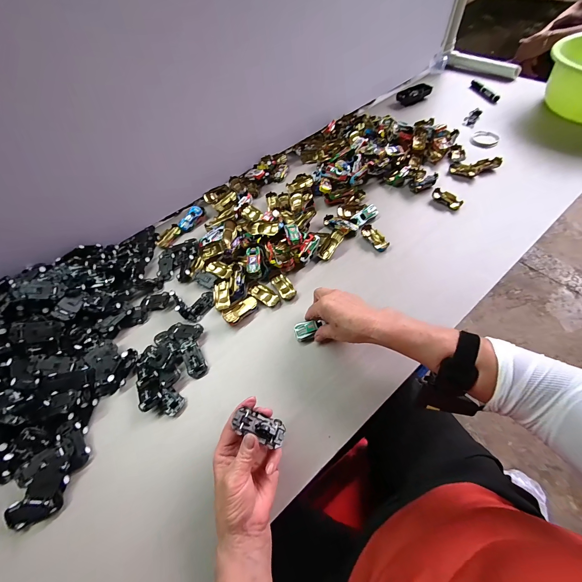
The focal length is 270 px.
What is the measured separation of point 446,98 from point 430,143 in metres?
0.28

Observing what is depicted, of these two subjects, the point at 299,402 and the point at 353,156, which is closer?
the point at 299,402

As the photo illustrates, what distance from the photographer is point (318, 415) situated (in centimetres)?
38.4

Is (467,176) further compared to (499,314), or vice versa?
(499,314)

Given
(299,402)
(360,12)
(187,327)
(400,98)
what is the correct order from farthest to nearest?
(360,12), (400,98), (187,327), (299,402)

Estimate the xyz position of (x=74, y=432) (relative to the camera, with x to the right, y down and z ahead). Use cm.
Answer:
(-31.0, 20.2, 38.0)

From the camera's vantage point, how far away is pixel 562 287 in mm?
1212

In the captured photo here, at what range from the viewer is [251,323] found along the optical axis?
46.9 cm

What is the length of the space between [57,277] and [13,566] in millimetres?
394

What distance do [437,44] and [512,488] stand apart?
1.18 meters

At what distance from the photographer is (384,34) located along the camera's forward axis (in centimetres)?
90.7

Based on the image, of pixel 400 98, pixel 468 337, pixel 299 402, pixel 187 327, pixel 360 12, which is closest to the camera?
pixel 468 337

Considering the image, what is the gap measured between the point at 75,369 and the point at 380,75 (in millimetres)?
1274

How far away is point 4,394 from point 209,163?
3.503 feet

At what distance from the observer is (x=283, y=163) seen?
27.16 inches

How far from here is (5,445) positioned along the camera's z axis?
36.6 centimetres

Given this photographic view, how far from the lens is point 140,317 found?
482mm

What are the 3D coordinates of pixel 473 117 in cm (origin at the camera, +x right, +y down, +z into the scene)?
(48.3, -45.9, 70.4)

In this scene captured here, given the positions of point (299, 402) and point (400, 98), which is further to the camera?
point (400, 98)

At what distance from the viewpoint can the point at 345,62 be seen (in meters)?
1.02

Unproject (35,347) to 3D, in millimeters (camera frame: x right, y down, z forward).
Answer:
(-390, 87, 406)

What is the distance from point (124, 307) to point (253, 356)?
0.830 feet

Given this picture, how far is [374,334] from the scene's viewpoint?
1.104 feet
